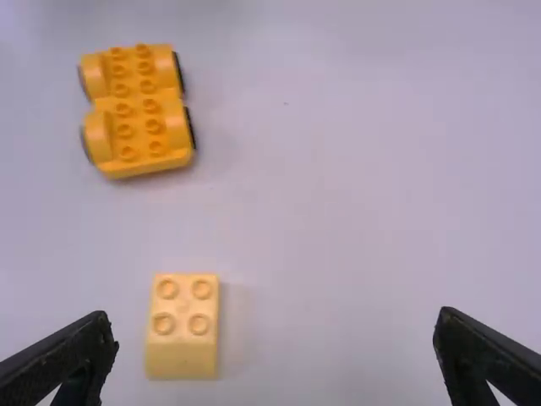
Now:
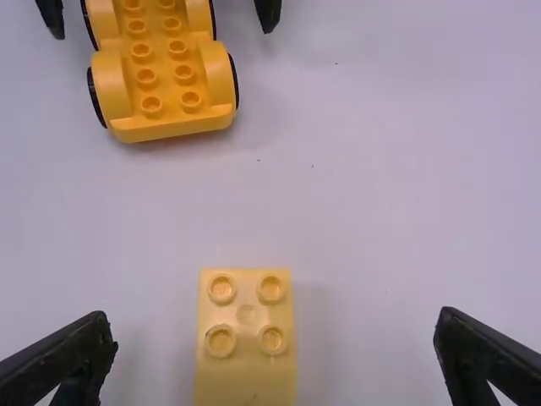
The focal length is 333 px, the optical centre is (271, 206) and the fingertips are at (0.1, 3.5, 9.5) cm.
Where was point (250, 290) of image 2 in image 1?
[186, 289]
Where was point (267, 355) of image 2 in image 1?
[193, 333]
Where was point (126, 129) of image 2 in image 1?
[108, 170]
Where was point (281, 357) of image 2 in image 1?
[202, 335]
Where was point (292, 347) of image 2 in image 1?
[212, 329]
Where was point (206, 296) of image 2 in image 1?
[155, 293]
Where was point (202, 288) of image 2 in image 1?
[153, 287]
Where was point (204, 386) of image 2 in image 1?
[150, 352]
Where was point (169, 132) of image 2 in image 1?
[141, 170]
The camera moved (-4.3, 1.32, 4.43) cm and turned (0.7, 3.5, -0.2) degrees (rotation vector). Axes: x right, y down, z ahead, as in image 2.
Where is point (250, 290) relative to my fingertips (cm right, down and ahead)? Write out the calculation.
Same point in image 1: (186, 289)
Lens distortion: small
Corrected for the turn = (186, 289) rotated by (-0.7, -3.5, 0.2) degrees = (163, 295)
Parallax in x = 163 - 250 = -87 px
Pixels from centre = 163 - 271 = -108 px
Depth = (focal length × move right - pixels from centre × move ahead) / parallax = (333 × (-4.3) - (-108) × 4.43) / (-87) = (-1431.9 - (-478.44)) / (-87) = -953.46 / (-87) = 11.0 cm
Right of the camera = (x - centre x) × depth / focal length = (250 - 271) × 11.0 / 333 = -0.7 cm
Down from the camera = (y - centre y) × depth / focal length = (290 - 206) × 11.0 / 333 = 2.8 cm
Offset = (right, down, depth) - fingertips = (-0.7, 2.8, 11.0) - (0.1, 3.5, 9.5) = (-0.8, -0.7, 1.5) cm
Between the fingers? no
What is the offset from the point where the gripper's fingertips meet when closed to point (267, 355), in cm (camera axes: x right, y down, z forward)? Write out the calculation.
Same point in image 1: (193, 333)
Lens distortion: small
Corrected for the turn = (193, 333) rotated by (-0.7, -3.5, 0.2) degrees = (170, 340)
Parallax in x = 170 - 267 = -97 px
Pixels from centre = 170 - 271 = -101 px
Depth = (focal length × move right - pixels from centre × move ahead) / parallax = (333 × (-4.3) - (-101) × 4.43) / (-97) = (-1431.9 - (-447.43)) / (-97) = -984.47 / (-97) = 10.1 cm
Right of the camera = (x - centre x) × depth / focal length = (267 - 271) × 10.1 / 333 = -0.1 cm
Down from the camera = (y - centre y) × depth / focal length = (355 - 206) × 10.1 / 333 = 4.5 cm
Offset = (right, down, depth) - fingertips = (-0.1, 4.5, 10.1) - (0.1, 3.5, 9.5) = (-0.2, 1.0, 0.6) cm
Between the fingers? maybe
